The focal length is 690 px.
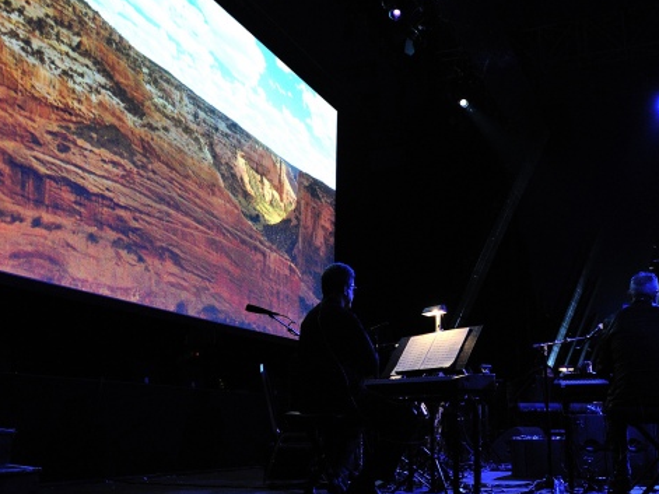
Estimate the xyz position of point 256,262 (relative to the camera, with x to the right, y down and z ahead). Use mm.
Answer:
(-672, 143, 6386)

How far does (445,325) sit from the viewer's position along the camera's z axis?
937cm

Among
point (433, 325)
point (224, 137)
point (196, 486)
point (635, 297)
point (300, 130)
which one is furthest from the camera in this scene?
point (433, 325)

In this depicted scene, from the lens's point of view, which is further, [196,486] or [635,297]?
[196,486]

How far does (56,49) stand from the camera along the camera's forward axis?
457cm

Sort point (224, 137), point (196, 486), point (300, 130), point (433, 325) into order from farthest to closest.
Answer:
point (433, 325) → point (300, 130) → point (224, 137) → point (196, 486)

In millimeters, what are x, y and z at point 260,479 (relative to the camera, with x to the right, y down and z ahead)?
(-572, 1945, 5766)

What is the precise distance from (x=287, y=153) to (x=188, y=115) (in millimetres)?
1573

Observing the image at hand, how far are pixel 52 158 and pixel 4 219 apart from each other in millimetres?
533

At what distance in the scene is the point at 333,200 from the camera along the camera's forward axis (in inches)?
317

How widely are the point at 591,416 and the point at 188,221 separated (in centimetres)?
387

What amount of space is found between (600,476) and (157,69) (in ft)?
16.3

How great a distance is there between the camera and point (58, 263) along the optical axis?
14.7 ft

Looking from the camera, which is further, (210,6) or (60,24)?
(210,6)

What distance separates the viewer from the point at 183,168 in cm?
558

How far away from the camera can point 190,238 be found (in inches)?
218

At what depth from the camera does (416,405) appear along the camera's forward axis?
14.6 feet

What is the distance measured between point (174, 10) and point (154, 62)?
0.61 m

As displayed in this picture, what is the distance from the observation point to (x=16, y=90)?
168 inches

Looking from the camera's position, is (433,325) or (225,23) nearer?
(225,23)

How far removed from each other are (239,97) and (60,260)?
2.56 m

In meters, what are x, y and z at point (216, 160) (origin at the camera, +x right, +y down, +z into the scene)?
(-0.98, -0.75, 5.96)

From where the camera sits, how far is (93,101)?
480 cm
